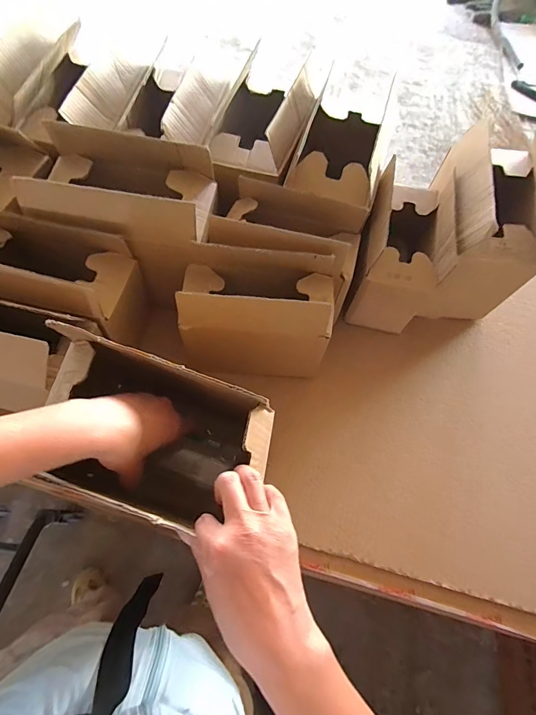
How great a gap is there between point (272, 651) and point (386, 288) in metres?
0.450

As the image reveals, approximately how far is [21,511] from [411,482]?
1.179 m

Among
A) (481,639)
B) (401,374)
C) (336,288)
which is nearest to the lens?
(336,288)

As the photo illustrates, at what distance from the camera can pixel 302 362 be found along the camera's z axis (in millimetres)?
555

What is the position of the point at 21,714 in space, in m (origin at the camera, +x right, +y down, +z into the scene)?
(-0.215, 0.311, 0.326)

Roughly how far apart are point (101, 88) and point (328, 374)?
21.86 inches

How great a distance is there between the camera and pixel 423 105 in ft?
7.334

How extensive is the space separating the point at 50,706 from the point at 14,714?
0.107 feet

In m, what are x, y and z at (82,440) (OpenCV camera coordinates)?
(-0.140, 0.062, 0.282)

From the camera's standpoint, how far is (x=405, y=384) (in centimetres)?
60.0

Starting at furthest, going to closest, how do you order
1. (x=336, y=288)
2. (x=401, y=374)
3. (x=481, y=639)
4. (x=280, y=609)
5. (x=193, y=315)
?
(x=481, y=639), (x=401, y=374), (x=336, y=288), (x=193, y=315), (x=280, y=609)

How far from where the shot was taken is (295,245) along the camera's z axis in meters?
0.503

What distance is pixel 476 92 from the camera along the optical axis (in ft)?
7.112

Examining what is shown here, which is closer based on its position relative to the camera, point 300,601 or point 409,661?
point 300,601

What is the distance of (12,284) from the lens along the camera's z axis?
1.457ft

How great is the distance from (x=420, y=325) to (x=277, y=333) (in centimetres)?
28.4

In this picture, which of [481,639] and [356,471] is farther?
[481,639]

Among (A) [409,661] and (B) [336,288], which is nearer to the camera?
(B) [336,288]

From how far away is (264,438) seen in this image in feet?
1.171

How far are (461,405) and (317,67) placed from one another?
226.2 centimetres

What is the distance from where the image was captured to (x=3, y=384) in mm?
491

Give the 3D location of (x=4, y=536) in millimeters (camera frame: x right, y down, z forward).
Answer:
(-793, 540, 1124)

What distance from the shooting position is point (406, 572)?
480 mm
